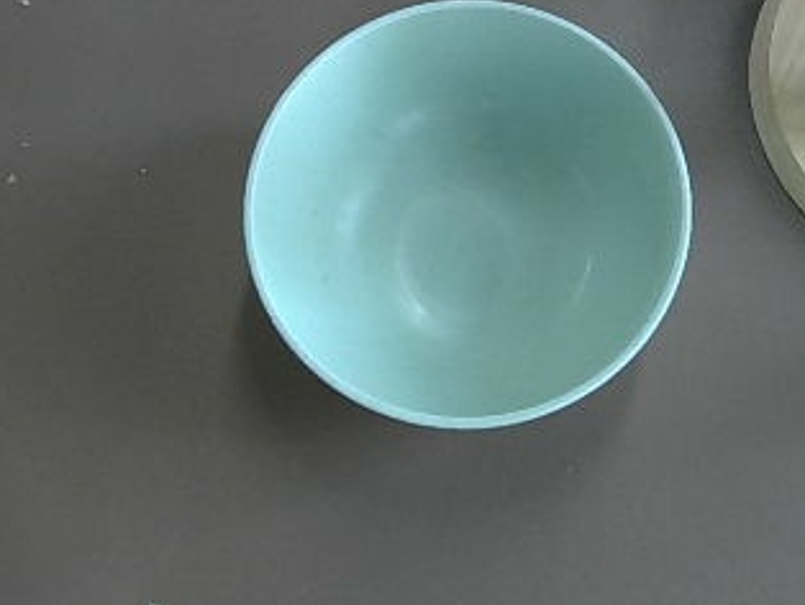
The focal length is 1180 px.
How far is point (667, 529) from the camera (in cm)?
38.5
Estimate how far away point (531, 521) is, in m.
0.385
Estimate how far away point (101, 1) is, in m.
0.436
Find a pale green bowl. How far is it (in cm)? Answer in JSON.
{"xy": [467, 208], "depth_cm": 40.6}
